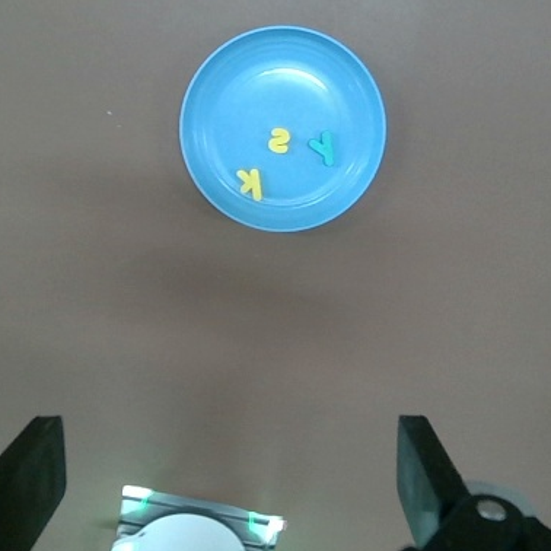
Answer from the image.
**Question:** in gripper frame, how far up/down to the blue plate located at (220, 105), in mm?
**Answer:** up: 134

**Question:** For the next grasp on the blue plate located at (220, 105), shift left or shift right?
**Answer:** left

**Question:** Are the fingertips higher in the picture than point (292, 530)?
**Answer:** yes

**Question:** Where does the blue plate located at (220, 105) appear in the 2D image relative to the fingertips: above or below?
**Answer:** above

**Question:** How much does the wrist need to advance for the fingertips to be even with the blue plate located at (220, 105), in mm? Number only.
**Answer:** 402

